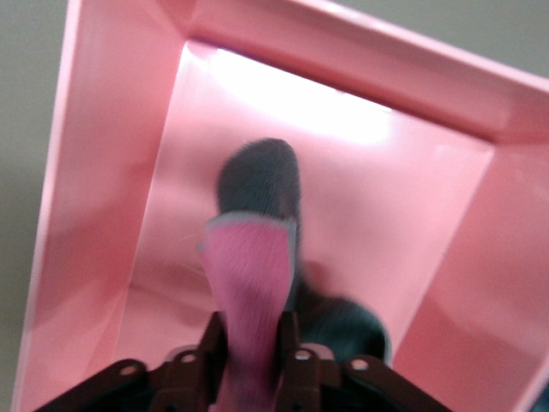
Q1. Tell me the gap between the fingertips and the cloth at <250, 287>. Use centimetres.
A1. 3.8 centimetres

